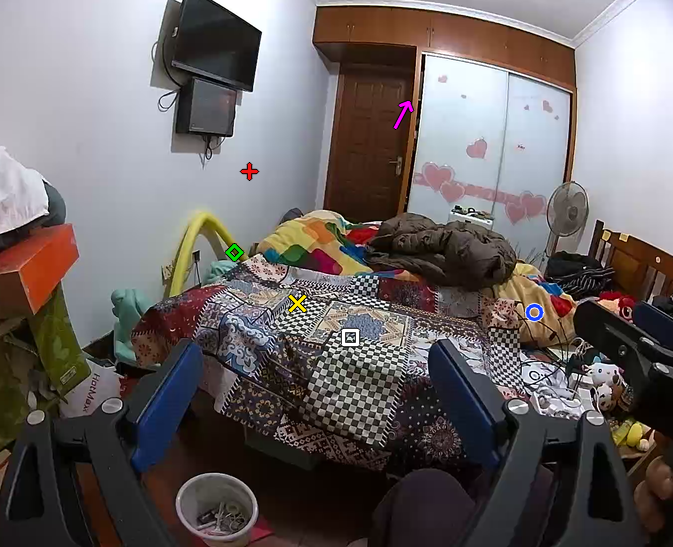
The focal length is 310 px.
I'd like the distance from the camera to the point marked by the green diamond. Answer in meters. 1.88 m.
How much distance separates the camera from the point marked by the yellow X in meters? 0.88 m.
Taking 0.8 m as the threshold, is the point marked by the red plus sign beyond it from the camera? Yes.
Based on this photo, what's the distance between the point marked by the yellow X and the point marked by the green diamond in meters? 1.16 m.
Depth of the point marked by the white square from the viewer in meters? 0.73 m.
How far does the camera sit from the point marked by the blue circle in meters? 0.95 m.
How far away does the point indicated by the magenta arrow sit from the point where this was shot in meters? 2.80 m.
